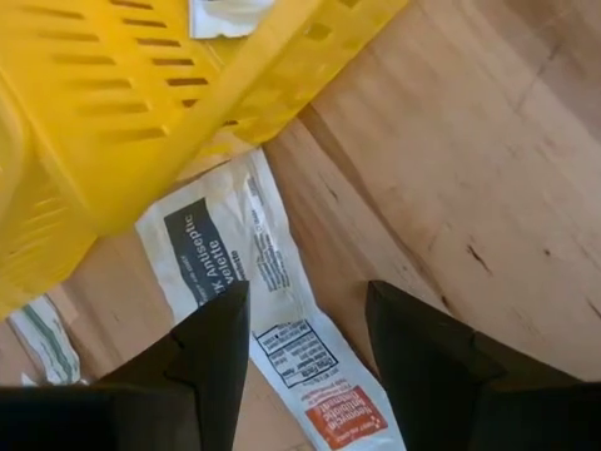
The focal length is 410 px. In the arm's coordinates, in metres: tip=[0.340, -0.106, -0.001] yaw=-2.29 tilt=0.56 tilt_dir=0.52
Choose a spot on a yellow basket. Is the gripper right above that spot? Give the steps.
Yellow basket: pixel (94, 114)
Going straight down, the gripper lands at: (326, 286)
Gap right in the image ≈ -0.032 m
Gap up in the image ≈ 0.045 m
Image right, in the arm's axes = (cos(yaw), sin(yaw)) = (cos(-2.29), sin(-2.29)) = (-0.659, -0.752)
Image up, in the arm's axes = (-sin(yaw), cos(yaw)) = (0.752, -0.659)
Move = gap right · image right + gap up · image up = -0.032 · (-0.659, -0.752) + 0.045 · (0.752, -0.659) = (0.055, -0.006) m
Goal = tip + move = (0.340, -0.106) + (0.055, -0.006) = (0.395, -0.112) m
Length of the move = √(0.055² + (-0.006)²) = 0.055 m
Lined up (within 0.02 m)? 0.055 ≥ 0.02, so no
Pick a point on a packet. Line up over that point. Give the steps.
Packet: pixel (274, 285)
Going straight down, the gripper lands at: (326, 286)
Gap right in the image ≈ -0.016 m
Gap up in the image ≈ -0.002 m
Image right, in the arm's axes = (cos(yaw), sin(yaw)) = (cos(-2.29), sin(-2.29)) = (-0.659, -0.752)
Image up, in the arm's axes = (-sin(yaw), cos(yaw)) = (0.752, -0.659)
Move = gap right · image right + gap up · image up = -0.016 · (-0.659, -0.752) + (-0.002) · (0.752, -0.659) = (0.009, 0.013) m
Goal = tip + move = (0.340, -0.106) + (0.009, 0.013) = (0.349, -0.093) m
Length of the move = √(0.009² + 0.013²) = 0.016 m
Lined up before the move (within 0.02 m)? 0.016 < 0.02, so yes
